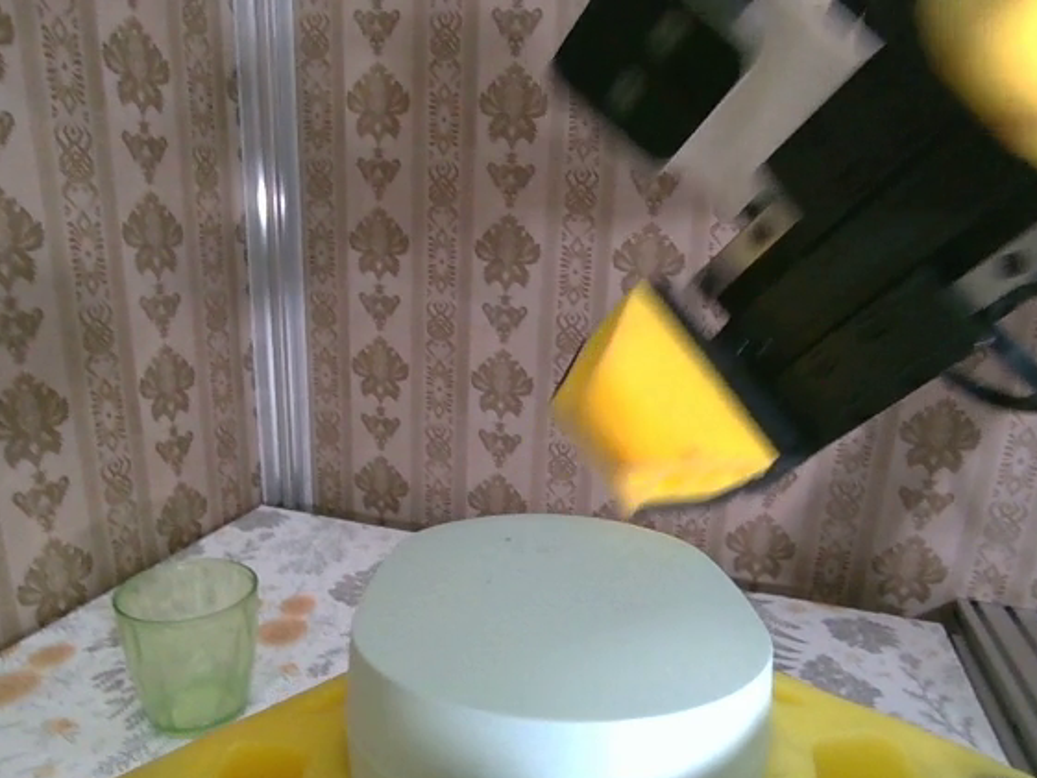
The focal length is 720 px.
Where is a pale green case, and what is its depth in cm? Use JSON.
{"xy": [559, 675], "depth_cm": 5.5}
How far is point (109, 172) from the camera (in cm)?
58.5
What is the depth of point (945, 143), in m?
0.159
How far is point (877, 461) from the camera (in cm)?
67.5
